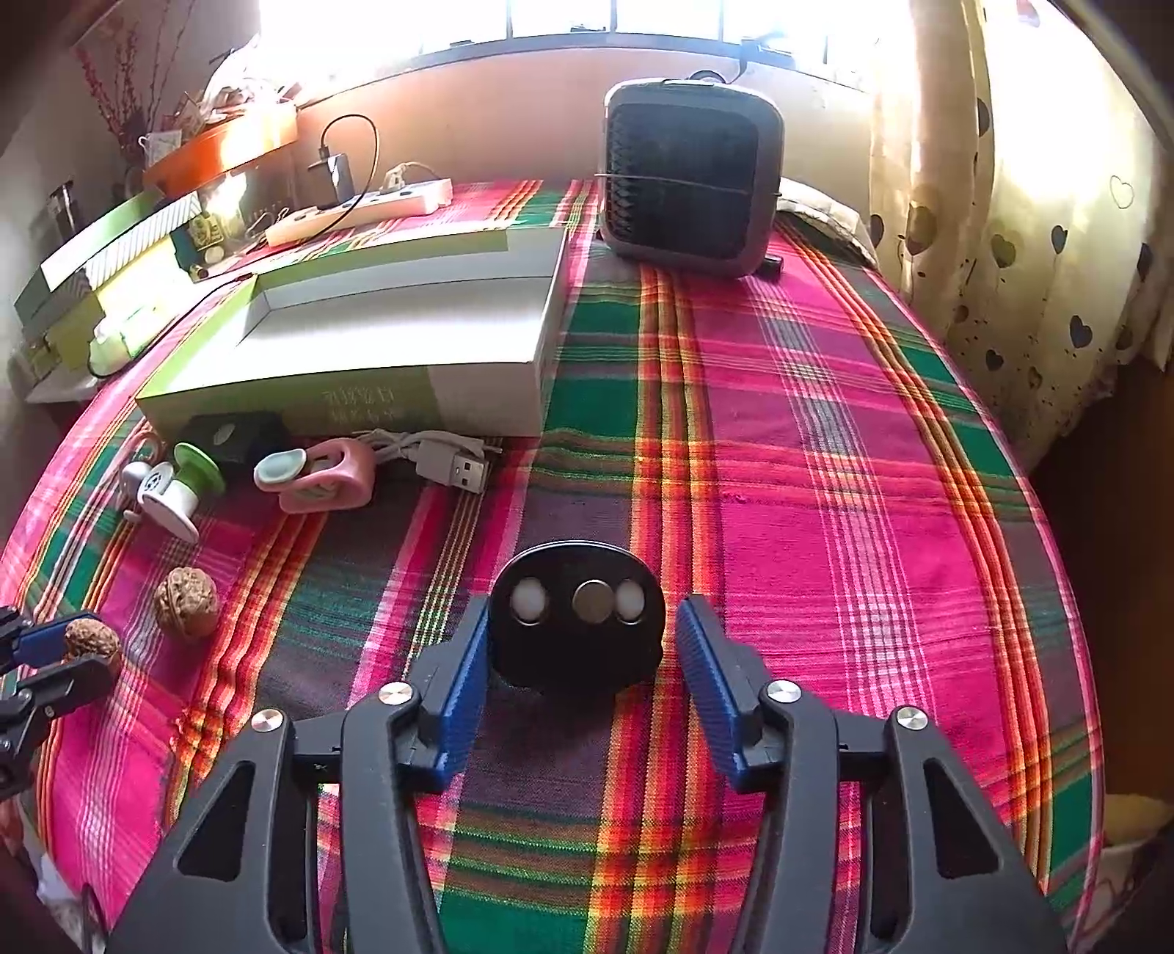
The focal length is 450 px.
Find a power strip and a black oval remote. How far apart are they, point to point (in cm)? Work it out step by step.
Power strip: at (425, 197), depth ≈ 38.5 cm
Black oval remote: at (577, 610), depth ≈ 10.8 cm
Difference in the image plane ≈ 38.2 cm
Depth difference = 38.5 - 10.8 = 27.7 cm
Distance = √(difference in the image plane² + depth difference²) = √(38.2² + 27.7²) = 47.2 cm
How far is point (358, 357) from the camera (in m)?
0.215
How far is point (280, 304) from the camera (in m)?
0.266
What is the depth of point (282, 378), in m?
0.149
